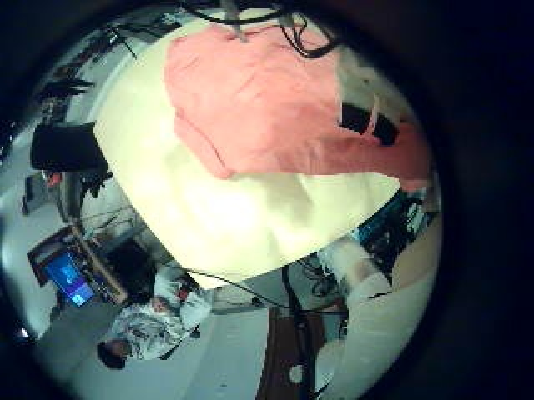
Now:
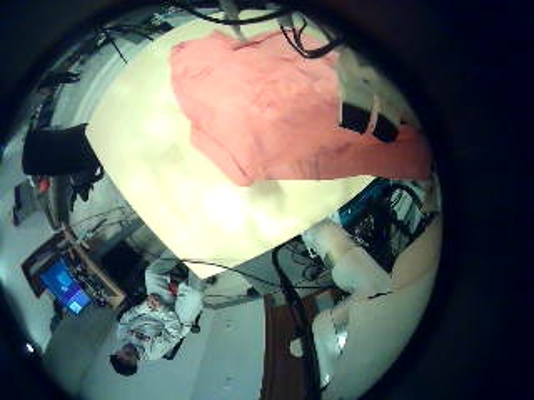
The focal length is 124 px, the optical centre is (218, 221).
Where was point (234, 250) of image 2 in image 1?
[244, 264]
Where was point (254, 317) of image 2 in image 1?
[257, 326]
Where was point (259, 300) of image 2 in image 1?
[264, 310]
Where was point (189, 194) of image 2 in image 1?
[194, 200]
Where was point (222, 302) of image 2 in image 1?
[226, 308]
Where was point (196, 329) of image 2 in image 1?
[195, 334]
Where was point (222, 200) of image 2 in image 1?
[231, 209]
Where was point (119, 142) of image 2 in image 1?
[125, 141]
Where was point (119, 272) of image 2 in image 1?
[125, 269]
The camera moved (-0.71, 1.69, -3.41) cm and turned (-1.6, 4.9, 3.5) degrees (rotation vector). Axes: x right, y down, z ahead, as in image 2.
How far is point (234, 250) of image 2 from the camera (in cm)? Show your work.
In image 1: (244, 264)
Lens distortion: small
Without the rotation = (244, 264) rotated by (1.6, -4.9, -3.5) degrees = (235, 258)
Parallax in y = 258 - 250 = 8 px, too small to triangulate
Estimated depth ≈ 35.7 cm
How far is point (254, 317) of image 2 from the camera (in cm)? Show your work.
In image 1: (257, 326)
Lens distortion: too large to triangulate
Estimated depth ≈ 132.0 cm
